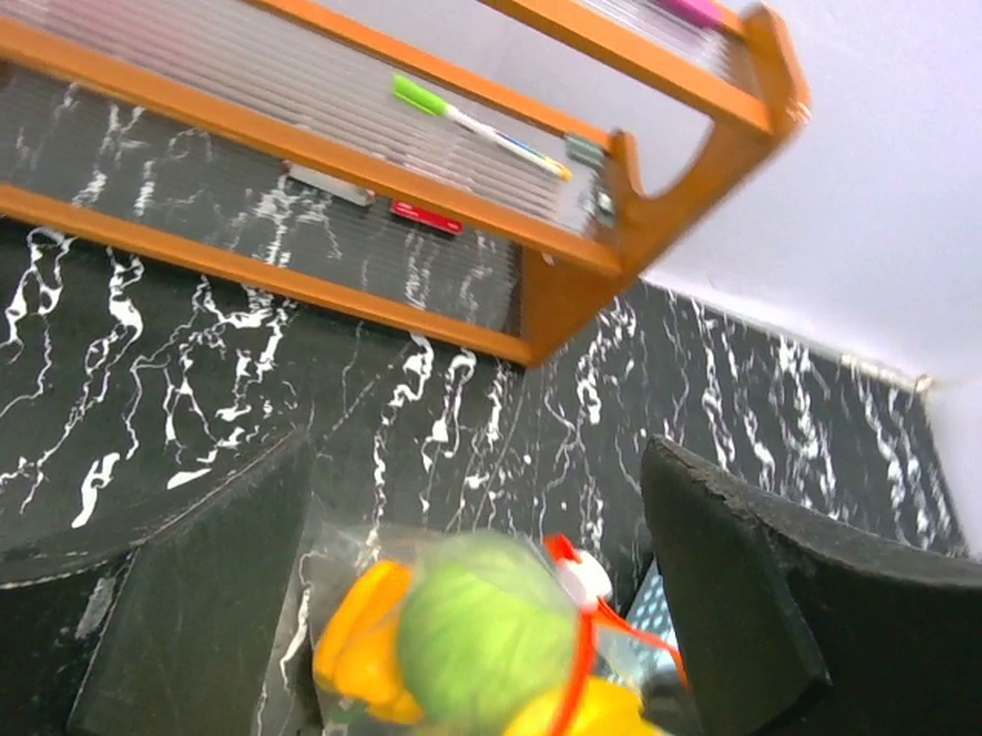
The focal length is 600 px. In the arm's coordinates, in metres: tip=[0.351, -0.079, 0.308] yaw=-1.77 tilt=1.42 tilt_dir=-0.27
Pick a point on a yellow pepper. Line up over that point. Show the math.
Yellow pepper: at (356, 666)
Where the gripper would land: (278, 615)
Error right in the image ≈ 0.034 m
Error up in the image ≈ -0.033 m
Image right, in the arm's axes = (cos(yaw), sin(yaw)) = (cos(-1.77), sin(-1.77)) = (-0.198, -0.980)
Image up, in the arm's axes = (-sin(yaw), cos(yaw)) = (0.980, -0.198)
Move = error right * image right + error up * image up = 0.034 * (-0.198, -0.980) + (-0.033) * (0.980, -0.198) = (-0.039, -0.027) m
Target = tip + move = (0.351, -0.079) + (-0.039, -0.027) = (0.312, -0.106) m
Length of the move = sqrt((-0.039)^2 + (-0.027)^2) = 0.047 m
Lined up before the move (within 0.02 m)? 0.047 >= 0.02, so no
